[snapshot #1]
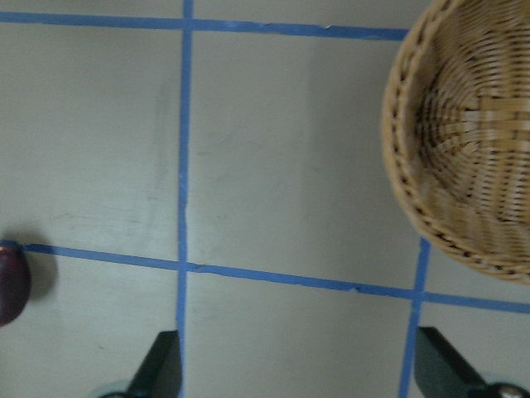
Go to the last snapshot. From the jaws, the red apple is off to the left as seen in the photo.
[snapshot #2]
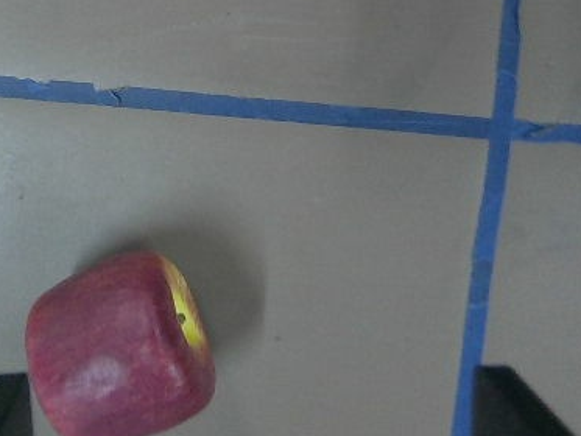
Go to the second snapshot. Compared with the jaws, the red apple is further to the left in the image.
